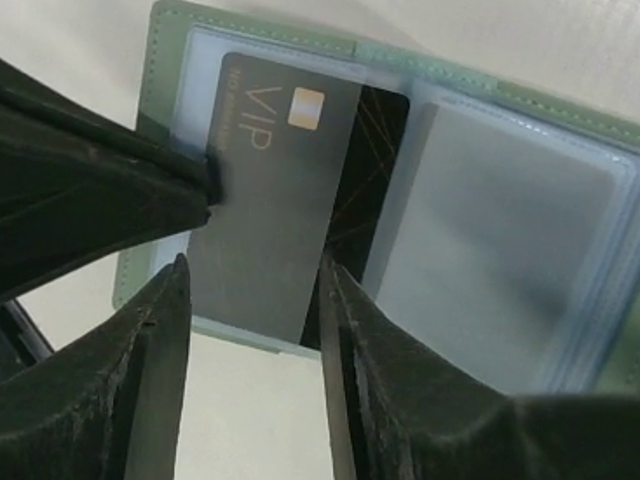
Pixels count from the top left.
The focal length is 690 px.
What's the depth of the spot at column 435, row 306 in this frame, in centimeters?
From the lens, the spot at column 435, row 306 is about 20.2 cm away.
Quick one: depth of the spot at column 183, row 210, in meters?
Looking through the camera, the spot at column 183, row 210 is about 0.189 m away.
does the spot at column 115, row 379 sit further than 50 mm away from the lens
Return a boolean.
True
